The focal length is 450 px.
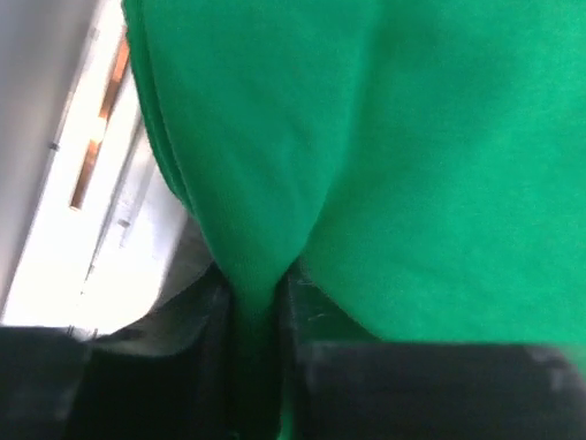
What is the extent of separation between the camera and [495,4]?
0.151m

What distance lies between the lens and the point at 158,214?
6.13 inches

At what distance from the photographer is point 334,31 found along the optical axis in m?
0.142

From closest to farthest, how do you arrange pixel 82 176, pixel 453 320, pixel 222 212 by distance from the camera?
pixel 222 212, pixel 82 176, pixel 453 320

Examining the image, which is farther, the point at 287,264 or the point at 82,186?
the point at 82,186

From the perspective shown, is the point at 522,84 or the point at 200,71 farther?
the point at 522,84

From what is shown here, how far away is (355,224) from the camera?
0.522 feet

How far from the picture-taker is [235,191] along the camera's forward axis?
123mm

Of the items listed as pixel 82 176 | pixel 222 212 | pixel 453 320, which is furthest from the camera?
pixel 453 320

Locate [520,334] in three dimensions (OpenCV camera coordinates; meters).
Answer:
(0.097, 0.049, 0.196)

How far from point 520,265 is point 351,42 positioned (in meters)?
0.113

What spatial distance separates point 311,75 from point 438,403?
124 mm

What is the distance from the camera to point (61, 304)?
0.156 metres

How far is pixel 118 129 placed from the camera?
0.148m

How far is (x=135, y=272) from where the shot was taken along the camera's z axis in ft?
0.519

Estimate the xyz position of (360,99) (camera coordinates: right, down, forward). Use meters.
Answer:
(0.023, -0.041, 0.153)

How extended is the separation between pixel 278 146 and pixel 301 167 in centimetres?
1.0

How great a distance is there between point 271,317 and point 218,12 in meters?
0.086

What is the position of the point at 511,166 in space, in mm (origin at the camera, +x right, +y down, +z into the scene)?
(82, -20, 170)

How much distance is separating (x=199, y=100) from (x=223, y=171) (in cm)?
2.1

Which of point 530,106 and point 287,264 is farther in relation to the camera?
point 530,106

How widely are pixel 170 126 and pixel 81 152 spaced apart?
4.5cm

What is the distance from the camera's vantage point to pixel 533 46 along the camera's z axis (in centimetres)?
15.8
